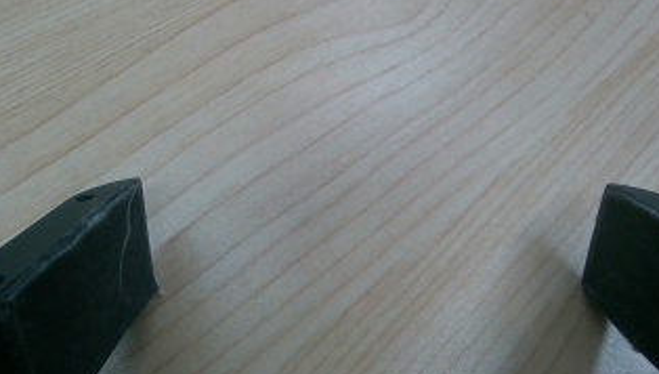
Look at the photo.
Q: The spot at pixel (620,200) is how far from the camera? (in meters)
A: About 0.078 m.
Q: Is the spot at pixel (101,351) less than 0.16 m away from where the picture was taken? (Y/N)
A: Y.
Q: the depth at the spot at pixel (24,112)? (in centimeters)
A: About 11.6 cm.
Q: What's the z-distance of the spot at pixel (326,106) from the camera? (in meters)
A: About 0.117 m.
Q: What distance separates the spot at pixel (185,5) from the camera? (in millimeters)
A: About 131 mm.
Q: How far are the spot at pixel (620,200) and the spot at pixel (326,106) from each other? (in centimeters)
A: About 6.8 cm.
